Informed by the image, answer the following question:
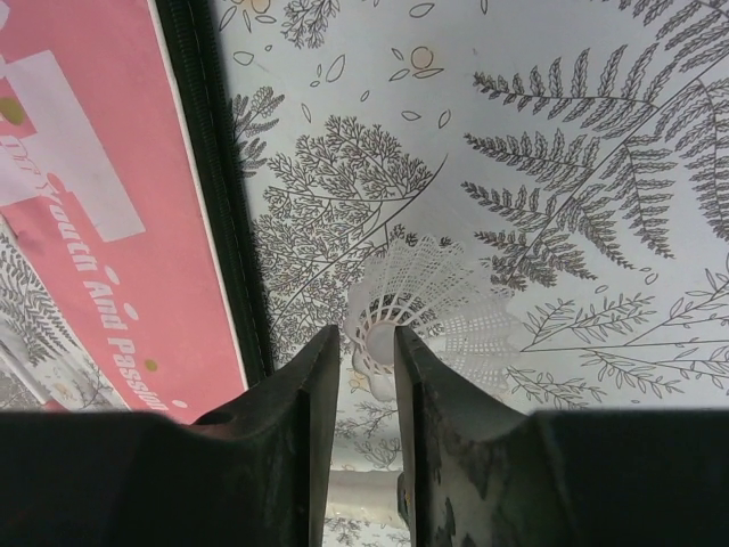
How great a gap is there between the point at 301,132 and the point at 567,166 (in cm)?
10.2

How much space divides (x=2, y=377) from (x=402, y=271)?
1.393 ft

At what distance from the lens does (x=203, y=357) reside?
0.832 feet

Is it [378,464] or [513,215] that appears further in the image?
[378,464]

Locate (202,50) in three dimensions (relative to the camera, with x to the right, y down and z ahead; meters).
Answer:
(-0.063, -0.087, 0.168)

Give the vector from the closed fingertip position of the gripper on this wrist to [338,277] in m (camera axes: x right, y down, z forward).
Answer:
(-0.013, -0.020, 0.063)

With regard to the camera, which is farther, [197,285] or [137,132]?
[197,285]

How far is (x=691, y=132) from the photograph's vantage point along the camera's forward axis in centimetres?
13.5

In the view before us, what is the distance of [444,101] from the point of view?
0.509ft

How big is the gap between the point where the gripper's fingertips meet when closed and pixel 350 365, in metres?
0.096

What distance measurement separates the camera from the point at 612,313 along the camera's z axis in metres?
0.175

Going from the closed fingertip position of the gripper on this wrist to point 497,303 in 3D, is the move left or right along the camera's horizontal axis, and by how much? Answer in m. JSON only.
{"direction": "right", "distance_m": 0.056}

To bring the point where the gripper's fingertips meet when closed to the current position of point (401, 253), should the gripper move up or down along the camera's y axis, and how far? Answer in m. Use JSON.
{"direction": "up", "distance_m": 0.030}

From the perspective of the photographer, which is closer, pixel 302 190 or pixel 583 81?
pixel 583 81

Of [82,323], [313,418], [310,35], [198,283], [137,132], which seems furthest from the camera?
[82,323]

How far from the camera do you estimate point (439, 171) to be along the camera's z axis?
169 mm

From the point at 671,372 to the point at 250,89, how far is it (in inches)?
8.05

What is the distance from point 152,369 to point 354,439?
13.2 cm

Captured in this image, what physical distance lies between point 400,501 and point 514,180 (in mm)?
168

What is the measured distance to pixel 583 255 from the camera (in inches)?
6.55

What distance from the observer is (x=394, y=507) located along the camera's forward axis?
229mm

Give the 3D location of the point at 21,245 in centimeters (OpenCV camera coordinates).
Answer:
(-20.2, -1.9, 25.6)

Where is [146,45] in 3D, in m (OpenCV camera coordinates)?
(-0.083, -0.087, 0.165)

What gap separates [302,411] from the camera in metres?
0.081

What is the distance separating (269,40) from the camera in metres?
0.165

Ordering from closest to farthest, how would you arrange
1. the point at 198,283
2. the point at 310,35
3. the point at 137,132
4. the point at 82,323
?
the point at 310,35, the point at 137,132, the point at 198,283, the point at 82,323

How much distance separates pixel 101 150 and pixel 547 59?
0.607ft
